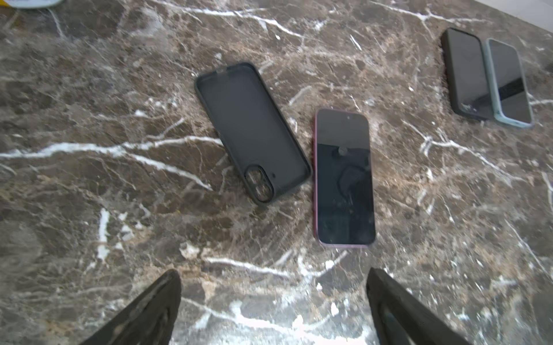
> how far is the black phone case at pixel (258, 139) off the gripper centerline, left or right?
Left by 1.5cm
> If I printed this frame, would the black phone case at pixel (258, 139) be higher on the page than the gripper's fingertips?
Yes
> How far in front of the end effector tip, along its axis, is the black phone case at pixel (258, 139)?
Around 14.4cm
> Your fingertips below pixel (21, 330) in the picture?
No
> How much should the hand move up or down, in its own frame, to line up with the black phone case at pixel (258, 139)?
Up by 2.2cm
